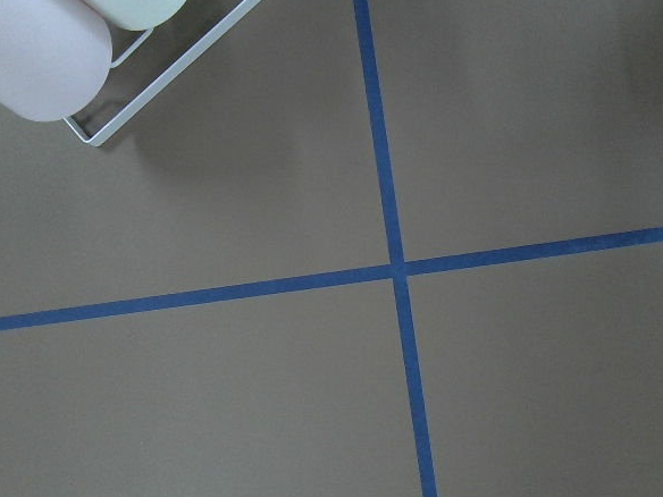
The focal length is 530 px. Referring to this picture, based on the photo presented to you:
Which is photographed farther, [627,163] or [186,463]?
[186,463]

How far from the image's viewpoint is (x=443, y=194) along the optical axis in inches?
14.58

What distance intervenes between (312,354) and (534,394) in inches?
6.12

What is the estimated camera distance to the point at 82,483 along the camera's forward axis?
1.280 feet

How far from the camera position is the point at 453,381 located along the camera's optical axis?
0.369 metres

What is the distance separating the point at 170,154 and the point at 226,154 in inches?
1.64

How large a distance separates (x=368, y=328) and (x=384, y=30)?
0.210m

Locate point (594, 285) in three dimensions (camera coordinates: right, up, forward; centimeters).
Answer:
(17.9, -2.5, 36.1)

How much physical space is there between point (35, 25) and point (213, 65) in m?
0.143

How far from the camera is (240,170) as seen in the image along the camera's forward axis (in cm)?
38.2

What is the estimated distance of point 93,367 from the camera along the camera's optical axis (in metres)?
0.390

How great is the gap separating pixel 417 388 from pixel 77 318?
10.05 inches

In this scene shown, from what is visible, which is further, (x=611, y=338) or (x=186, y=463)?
(x=186, y=463)

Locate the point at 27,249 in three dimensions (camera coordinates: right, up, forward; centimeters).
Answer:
(-22.9, 0.0, 39.4)

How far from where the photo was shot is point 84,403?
15.37 inches

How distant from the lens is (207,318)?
1.257ft

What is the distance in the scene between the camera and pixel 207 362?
1.257 feet

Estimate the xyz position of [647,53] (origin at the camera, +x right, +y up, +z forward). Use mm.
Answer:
(213, 131, 360)

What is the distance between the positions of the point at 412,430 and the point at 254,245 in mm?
173

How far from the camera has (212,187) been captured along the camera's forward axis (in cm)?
38.4
